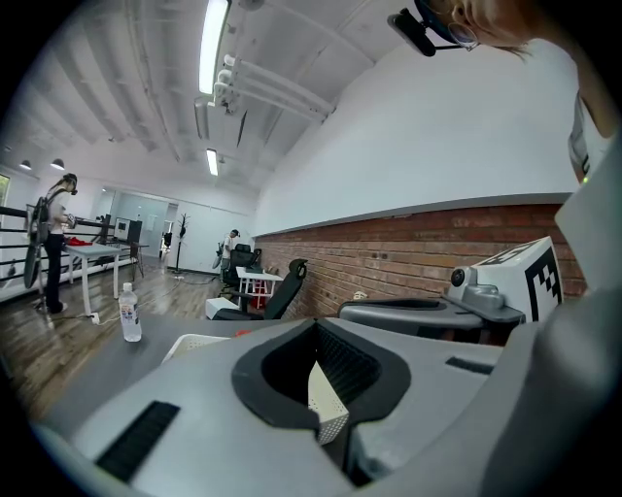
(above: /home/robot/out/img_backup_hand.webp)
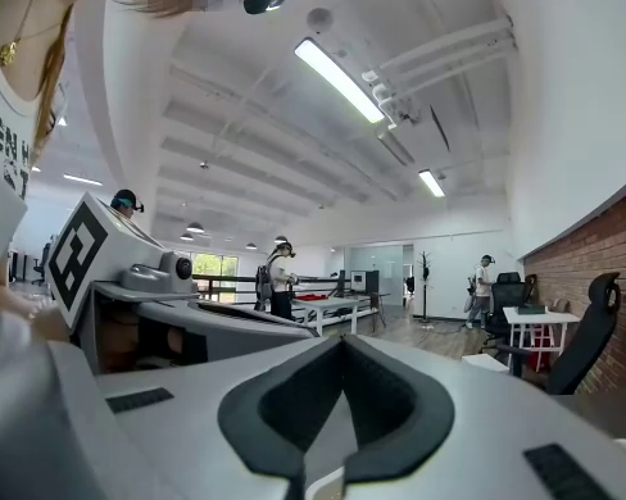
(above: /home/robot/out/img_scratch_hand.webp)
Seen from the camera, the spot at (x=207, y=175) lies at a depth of 4.8 metres.
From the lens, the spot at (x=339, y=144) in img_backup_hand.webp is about 1.2 metres away.
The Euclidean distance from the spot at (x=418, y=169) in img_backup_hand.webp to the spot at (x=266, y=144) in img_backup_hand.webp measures 3.0 metres.
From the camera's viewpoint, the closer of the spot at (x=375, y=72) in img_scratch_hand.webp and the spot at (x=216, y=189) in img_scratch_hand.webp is the spot at (x=375, y=72) in img_scratch_hand.webp.
